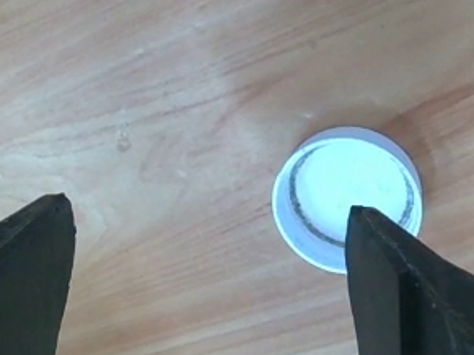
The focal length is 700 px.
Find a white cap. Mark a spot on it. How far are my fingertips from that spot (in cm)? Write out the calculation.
Where the fingertips would meet: at (206, 214), depth ~ 14.9 cm
White cap: at (349, 170), depth ~ 19.4 cm
Ahead = object depth - fingertip depth = 19.4 - 14.9 = 4.5 cm
Right of the fingertips ~ 3.8 cm
Down from the fingertips ~ -0.7 cm
Distance = sqrt(ahead**2 + right**2 + down**2) = sqrt(4.5**2 + 3.8**2 + (-0.7)**2) = 5.9 cm
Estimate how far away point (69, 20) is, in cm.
20.7
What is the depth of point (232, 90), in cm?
19.9
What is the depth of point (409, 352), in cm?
9.0
